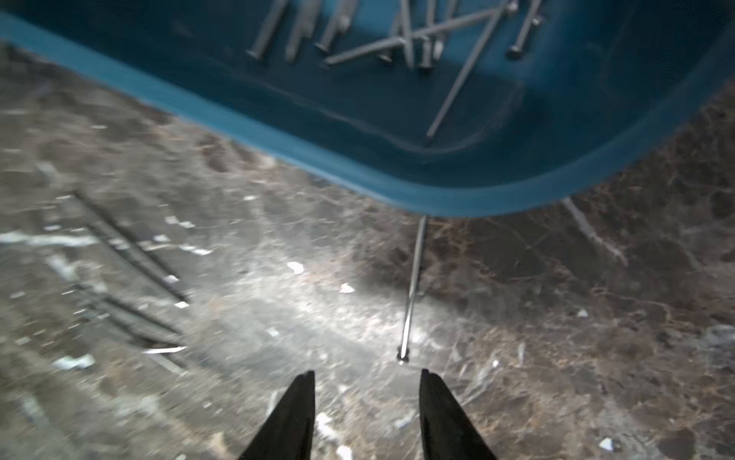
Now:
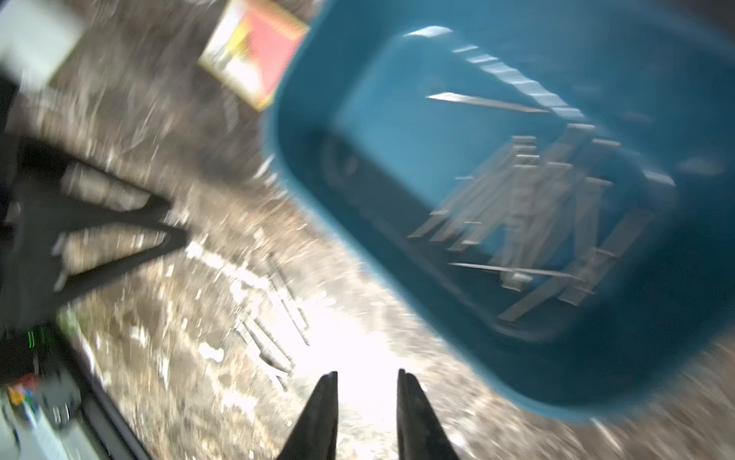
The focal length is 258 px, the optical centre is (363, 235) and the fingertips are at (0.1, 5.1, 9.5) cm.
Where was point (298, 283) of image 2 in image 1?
[133, 218]
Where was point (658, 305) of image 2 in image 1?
out of view
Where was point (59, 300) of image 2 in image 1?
out of view
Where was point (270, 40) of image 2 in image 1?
out of view
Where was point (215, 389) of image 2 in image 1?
[102, 402]
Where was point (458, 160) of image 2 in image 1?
out of view
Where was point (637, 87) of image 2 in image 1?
out of view
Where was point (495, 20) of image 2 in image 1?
out of view
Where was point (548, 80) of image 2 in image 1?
out of view
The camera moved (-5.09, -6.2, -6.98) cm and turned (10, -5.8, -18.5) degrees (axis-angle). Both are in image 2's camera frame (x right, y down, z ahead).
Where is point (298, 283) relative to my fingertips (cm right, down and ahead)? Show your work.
Match in image 1: (133, 218)
Lens distortion: small
With the camera's turn undone = (133, 218) rotated by (-10, 5.8, 18.5) degrees = (188, 200)
Disparity in x = 188 - 298 = -110 px
Pixels from centre = 188 - 363 = -175 px
Depth = (focal length * move right - pixels from centre * move ahead) / disparity = (258 * (-5.09) - (-175) * (-6.98)) / (-110) = (-1313.22 - 1221.5) / (-110) = -2534.72 / (-110) = 23.0 cm
Right of the camera ~ -5.8 cm
Down from the camera ~ 4.0 cm
From the fingertips = (right, down, depth) - fingertips = (-5.8, 4.0, 23.0) - (0.1, 5.1, 9.5) = (-5.9, -1.1, 13.5) cm
Between the fingers? no
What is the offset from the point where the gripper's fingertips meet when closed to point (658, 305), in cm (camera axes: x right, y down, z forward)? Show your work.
Match in image 1: out of view, so can't triangulate
Depth ~ 13.5 cm
Right of the camera ~ 15.5 cm
Down from the camera ~ 3.4 cm
From the fingertips = (right, down, depth) - fingertips = (15.5, 3.4, 13.5) - (0.1, 5.1, 9.5) = (15.4, -1.7, 4.0) cm
Between the fingers? no
